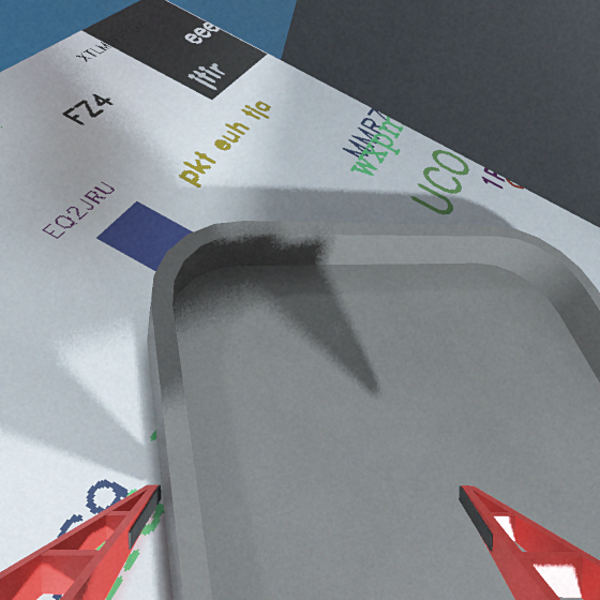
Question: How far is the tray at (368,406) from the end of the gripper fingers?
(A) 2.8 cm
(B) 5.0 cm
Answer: B

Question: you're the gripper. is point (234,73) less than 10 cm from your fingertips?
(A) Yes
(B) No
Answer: B

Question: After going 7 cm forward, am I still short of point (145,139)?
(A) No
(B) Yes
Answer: B

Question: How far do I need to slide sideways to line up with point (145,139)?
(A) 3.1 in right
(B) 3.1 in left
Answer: B

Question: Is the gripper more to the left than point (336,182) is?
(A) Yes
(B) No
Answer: A

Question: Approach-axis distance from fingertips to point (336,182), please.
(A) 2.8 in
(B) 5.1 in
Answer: B

